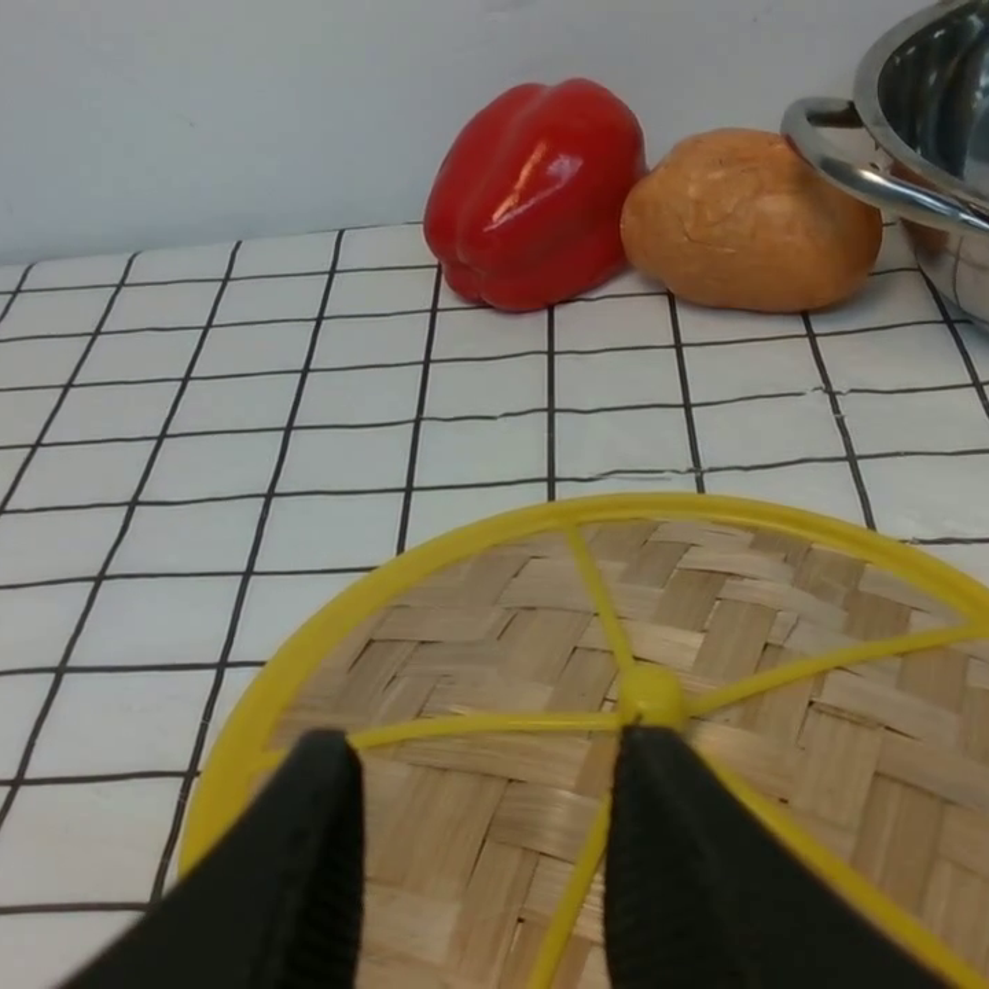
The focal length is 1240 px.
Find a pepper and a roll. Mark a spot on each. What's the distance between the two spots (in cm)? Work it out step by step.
Pepper: at (537, 187), depth: about 44.2 cm
Roll: at (749, 219), depth: about 41.5 cm
Difference in the image plane: about 7.1 cm
Depth difference = 44.2 - 41.5 = 2.7 cm
Distance = sqrt(difference in the image plane^2 + depth difference^2) = sqrt(7.1^2 + 2.7^2) = 7.6 cm
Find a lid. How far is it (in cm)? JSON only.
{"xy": [811, 713], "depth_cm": 26.9}
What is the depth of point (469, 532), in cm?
34.7
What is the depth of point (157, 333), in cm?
49.4
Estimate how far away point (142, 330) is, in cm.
49.8
